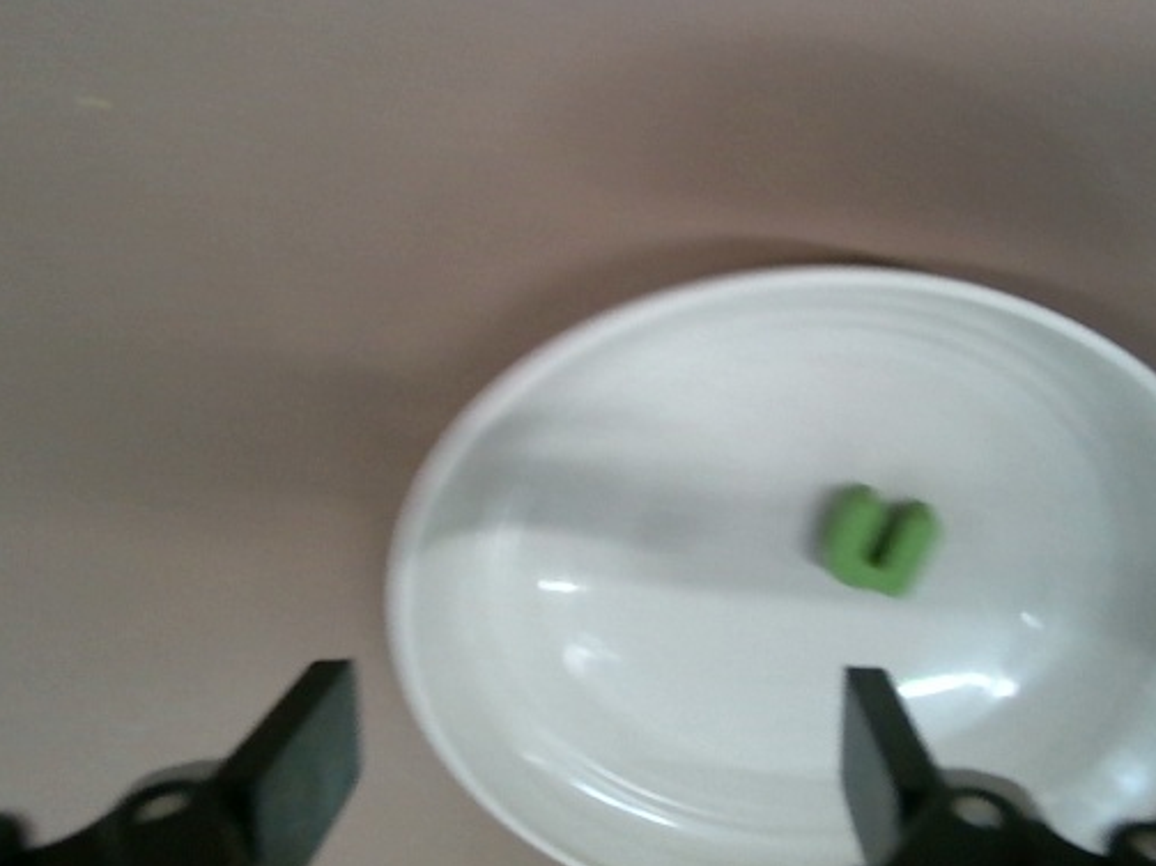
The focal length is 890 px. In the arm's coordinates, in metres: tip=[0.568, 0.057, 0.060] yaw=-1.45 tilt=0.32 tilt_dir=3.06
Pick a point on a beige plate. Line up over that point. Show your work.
Beige plate: pixel (591, 570)
Spot straight below the gripper: (633, 513)
Gap right in the picture ≈ -0.011 m
Gap up in the picture ≈ -0.018 m
Picture right, in the arm's axes = (cos(yaw), sin(yaw)) = (cos(-1.45), sin(-1.45)) = (0.121, -0.993)
Picture up, in the arm's axes = (-sin(yaw), cos(yaw)) = (0.993, 0.121)
Move = gap right × picture right + gap up × picture up = -0.011 × (0.121, -0.993) + (-0.018) × (0.993, 0.121) = (-0.019, 0.009) m
Target = tip + move = (0.568, 0.057) + (-0.019, 0.009) = (0.549, 0.066) m
Distance to move = √((-0.019)² + 0.009²) = 0.021 m
Lined up to begin with (within 0.02 m)? 0.021 ≥ 0.02, so no
